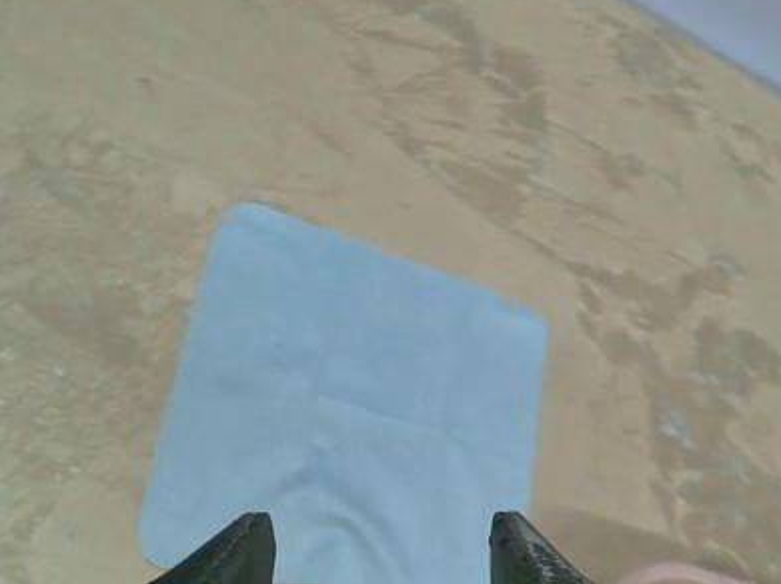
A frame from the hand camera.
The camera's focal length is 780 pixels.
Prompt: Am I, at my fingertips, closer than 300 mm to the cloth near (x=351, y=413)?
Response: Yes.

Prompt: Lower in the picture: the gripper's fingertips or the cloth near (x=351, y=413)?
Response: The gripper's fingertips.

